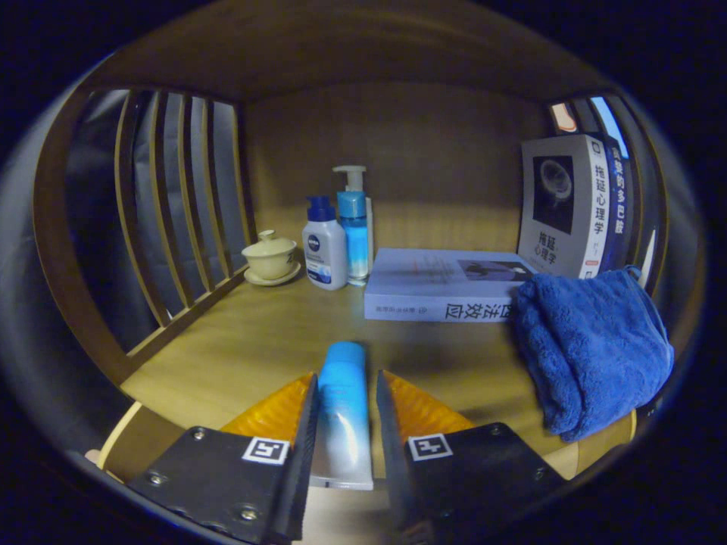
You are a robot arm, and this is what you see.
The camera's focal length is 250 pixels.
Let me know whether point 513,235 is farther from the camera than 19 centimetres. Yep
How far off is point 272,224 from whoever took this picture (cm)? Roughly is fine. About 40 centimetres from the camera.
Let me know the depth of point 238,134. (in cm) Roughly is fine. 32 centimetres or so.
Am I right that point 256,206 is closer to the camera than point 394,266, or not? Nope
